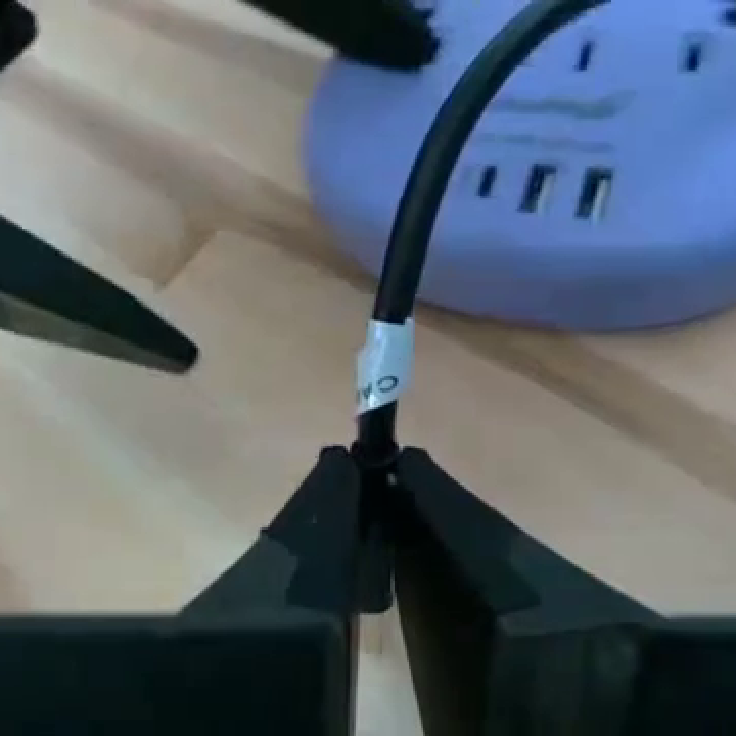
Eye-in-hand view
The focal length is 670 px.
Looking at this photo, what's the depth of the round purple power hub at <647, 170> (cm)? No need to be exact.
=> 12 centimeters.
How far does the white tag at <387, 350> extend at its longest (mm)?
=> 12 millimeters.
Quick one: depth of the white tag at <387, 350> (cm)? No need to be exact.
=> 10 centimeters.
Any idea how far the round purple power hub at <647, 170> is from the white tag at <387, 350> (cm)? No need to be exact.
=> 6 centimeters.
